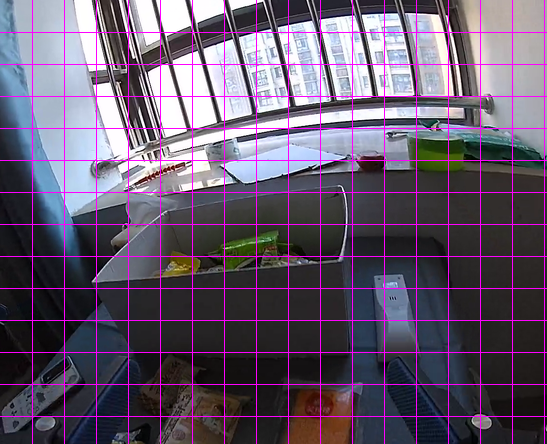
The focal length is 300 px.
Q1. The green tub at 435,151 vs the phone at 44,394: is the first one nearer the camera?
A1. No.

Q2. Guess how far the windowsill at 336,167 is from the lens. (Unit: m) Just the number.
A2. 0.515

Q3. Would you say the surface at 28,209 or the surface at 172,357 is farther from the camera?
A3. surface at 28,209

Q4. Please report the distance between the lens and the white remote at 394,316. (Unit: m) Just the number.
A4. 0.290

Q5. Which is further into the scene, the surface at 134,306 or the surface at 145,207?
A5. surface at 145,207

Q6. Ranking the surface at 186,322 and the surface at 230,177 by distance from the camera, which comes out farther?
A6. surface at 230,177

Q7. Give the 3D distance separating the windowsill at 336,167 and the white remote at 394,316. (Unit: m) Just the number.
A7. 0.298

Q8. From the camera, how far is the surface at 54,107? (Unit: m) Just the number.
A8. 0.688

